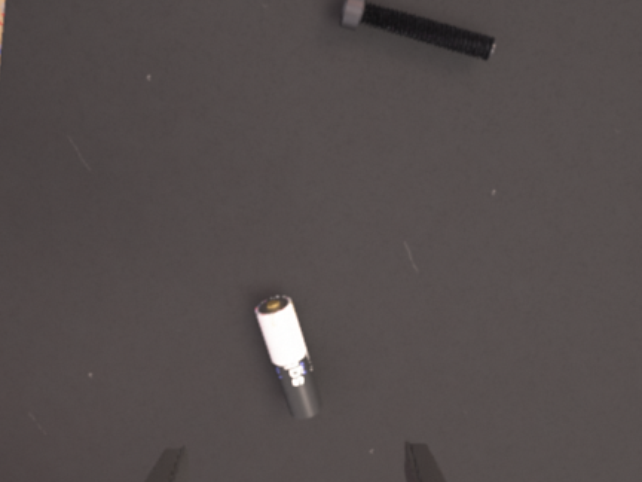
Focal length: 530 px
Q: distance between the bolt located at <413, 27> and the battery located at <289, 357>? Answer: about 163mm
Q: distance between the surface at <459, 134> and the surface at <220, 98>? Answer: about 109mm
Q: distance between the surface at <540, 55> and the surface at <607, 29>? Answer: about 28mm
